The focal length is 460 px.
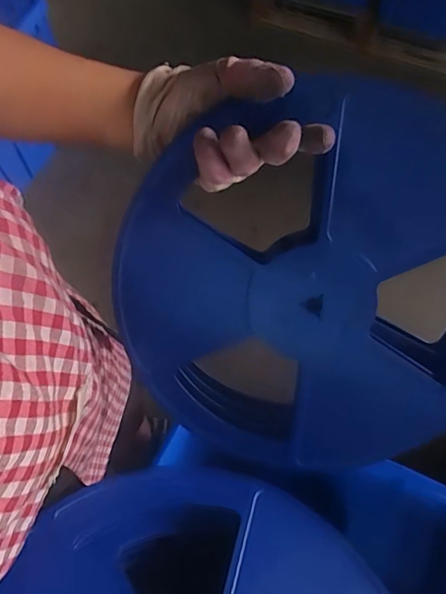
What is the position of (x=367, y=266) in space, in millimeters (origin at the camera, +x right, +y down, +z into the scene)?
(111, -24, 357)

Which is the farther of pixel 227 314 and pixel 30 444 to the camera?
pixel 227 314

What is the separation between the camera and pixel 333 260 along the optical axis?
35.9 centimetres

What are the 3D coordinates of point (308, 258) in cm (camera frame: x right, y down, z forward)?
(6.6, -3.0, 36.1)

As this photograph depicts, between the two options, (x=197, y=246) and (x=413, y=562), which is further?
(x=413, y=562)

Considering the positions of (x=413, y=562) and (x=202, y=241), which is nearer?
(x=202, y=241)

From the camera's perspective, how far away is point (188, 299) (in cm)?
39.3

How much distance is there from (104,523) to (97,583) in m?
0.038

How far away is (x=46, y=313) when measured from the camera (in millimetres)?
259

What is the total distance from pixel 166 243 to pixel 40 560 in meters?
0.244

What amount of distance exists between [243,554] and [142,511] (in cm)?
8.2

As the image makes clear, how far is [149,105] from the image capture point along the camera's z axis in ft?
1.197

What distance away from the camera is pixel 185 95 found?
35.5 cm

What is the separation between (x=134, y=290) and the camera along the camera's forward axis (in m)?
0.394

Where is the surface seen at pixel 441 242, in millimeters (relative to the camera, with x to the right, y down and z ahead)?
(167, -42, 355)

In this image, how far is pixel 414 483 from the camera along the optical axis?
739 millimetres

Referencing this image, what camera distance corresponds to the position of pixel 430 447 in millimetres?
1209

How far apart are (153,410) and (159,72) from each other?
842 mm

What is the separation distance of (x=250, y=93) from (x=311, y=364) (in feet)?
0.722

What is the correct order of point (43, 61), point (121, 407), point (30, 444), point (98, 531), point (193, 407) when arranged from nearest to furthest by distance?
point (30, 444)
point (98, 531)
point (43, 61)
point (193, 407)
point (121, 407)

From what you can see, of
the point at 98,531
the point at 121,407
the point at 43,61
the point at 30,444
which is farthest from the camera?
the point at 121,407

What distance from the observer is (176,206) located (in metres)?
0.358

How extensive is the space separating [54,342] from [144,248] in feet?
0.437
